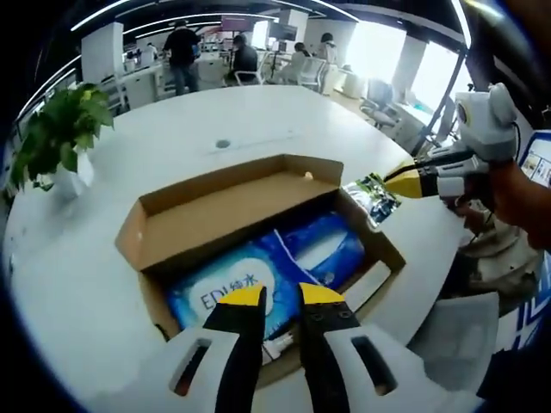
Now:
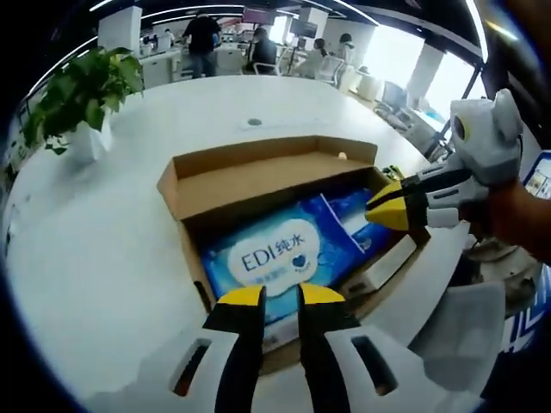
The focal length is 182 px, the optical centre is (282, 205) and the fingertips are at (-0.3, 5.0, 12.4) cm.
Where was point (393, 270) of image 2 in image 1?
[365, 298]
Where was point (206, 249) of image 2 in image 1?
[170, 289]
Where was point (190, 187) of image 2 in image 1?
[156, 227]
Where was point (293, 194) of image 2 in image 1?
[247, 232]
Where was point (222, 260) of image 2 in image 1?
[185, 298]
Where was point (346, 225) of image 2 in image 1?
[302, 261]
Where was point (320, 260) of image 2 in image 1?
[276, 298]
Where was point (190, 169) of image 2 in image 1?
[157, 207]
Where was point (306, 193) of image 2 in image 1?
[260, 229]
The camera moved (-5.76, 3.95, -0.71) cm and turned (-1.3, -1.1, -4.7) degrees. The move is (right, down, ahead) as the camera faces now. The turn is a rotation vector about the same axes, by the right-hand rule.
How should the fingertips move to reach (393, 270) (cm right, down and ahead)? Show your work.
Match in image 1: (365, 298)
Lens distortion: too large to triangulate
Depth by eye: about 18.7 cm
Right of the camera: about 14.0 cm
Down from the camera: about 8.3 cm
From the fingertips = (right, down, depth) - fingertips = (14.0, 8.3, 18.7) - (-0.3, 5.0, 12.4) = (14.3, 3.3, 6.3) cm
Would the fingertips close on that exact spot? no
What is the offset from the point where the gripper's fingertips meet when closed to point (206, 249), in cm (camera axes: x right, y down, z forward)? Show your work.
Match in image 1: (170, 289)
Lens distortion: too large to triangulate
Depth by eye: about 19.4 cm
Right of the camera: about -8.9 cm
Down from the camera: about 5.2 cm
From the fingertips = (right, down, depth) - fingertips = (-8.9, 5.2, 19.4) - (-0.3, 5.0, 12.4) = (-8.6, 0.2, 7.0) cm
Would the fingertips close on that exact spot? no
